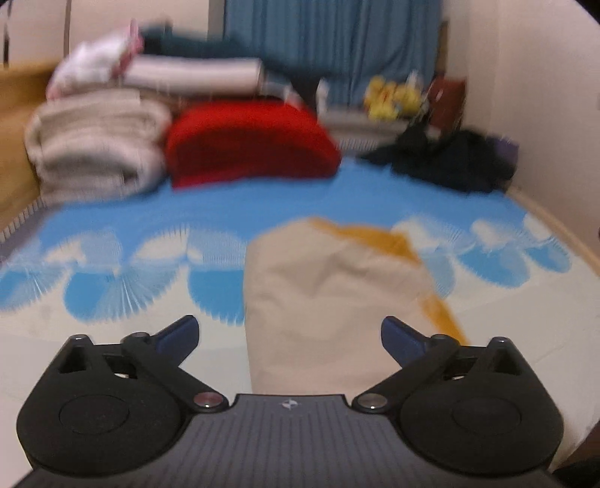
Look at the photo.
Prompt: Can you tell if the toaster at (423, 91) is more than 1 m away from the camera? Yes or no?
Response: Not in this picture.

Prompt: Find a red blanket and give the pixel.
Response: (251, 143)

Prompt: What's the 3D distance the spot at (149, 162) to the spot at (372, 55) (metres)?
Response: 1.830

